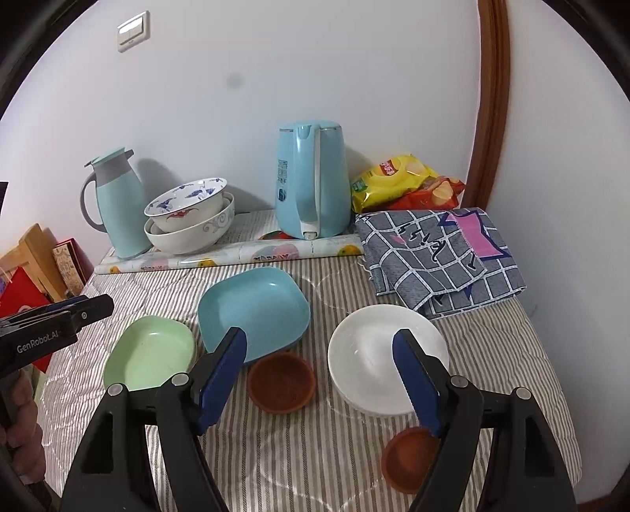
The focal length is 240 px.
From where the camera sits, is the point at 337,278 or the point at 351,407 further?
the point at 337,278

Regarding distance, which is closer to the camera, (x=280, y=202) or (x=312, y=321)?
(x=312, y=321)

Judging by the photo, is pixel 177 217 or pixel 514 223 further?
pixel 514 223

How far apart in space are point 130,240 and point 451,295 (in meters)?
0.623

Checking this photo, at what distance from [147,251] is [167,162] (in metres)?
0.210

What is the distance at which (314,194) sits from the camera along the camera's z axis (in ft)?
1.059

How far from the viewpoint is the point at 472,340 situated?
0.275 m

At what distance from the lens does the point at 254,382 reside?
0.744 ft

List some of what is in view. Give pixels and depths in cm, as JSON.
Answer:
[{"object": "light-blue electric kettle", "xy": [311, 181], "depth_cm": 31.1}, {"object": "small brown saucer", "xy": [281, 382], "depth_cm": 23.9}, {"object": "white bowl", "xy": [366, 355], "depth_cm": 25.1}, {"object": "blue square plate", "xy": [254, 309], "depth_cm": 32.2}, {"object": "striped quilted table cover", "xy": [275, 465], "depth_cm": 17.9}, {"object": "folded checked cloth", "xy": [437, 256], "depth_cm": 34.2}]

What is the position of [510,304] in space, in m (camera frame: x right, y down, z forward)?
(0.322, 0.062, 0.312)

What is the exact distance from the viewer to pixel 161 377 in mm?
237

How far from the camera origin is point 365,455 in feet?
0.609

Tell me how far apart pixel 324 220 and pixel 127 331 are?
364mm

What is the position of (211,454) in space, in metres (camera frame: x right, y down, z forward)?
(-0.115, 0.198, 0.181)

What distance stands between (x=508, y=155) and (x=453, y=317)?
42.6cm

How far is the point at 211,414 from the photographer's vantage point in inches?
2.45

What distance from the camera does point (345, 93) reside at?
1.298ft

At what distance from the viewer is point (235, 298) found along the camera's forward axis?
0.334 meters
